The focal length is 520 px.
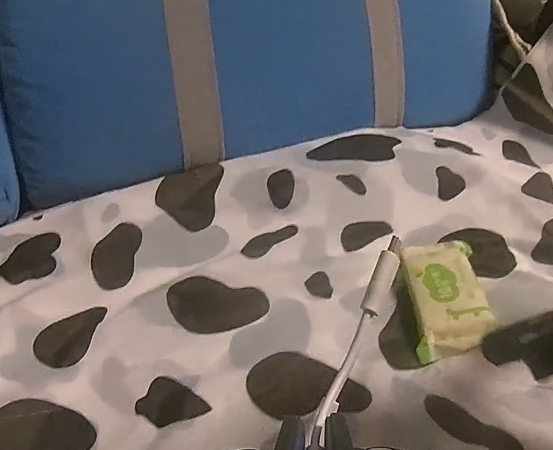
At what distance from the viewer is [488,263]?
39.7 centimetres

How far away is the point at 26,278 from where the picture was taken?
393 mm

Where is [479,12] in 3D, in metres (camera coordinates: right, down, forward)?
(0.250, -0.282, 0.590)

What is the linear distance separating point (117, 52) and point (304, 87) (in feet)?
0.646

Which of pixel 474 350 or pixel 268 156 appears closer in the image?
pixel 474 350

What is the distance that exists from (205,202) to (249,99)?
0.117 meters

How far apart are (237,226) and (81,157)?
0.174 meters

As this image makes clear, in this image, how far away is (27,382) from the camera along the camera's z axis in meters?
0.306

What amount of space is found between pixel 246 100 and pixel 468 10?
0.310 m

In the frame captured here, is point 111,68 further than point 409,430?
Yes

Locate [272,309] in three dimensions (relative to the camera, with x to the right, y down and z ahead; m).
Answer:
(-0.003, 0.061, 0.372)

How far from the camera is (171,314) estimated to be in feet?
1.217

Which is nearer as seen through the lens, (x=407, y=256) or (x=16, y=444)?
(x=16, y=444)

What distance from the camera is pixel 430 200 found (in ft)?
1.534

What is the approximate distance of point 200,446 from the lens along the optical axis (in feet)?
0.890

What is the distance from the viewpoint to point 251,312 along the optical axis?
14.59 inches

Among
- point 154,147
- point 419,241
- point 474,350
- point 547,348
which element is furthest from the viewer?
point 154,147

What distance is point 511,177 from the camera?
0.491 metres

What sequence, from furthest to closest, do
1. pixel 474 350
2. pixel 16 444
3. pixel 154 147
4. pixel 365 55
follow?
pixel 365 55 > pixel 154 147 > pixel 474 350 > pixel 16 444

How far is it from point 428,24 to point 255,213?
1.035 ft

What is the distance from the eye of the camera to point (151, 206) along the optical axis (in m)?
0.488

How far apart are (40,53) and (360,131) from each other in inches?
13.82

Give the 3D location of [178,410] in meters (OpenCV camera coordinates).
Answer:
(-0.061, 0.111, 0.297)
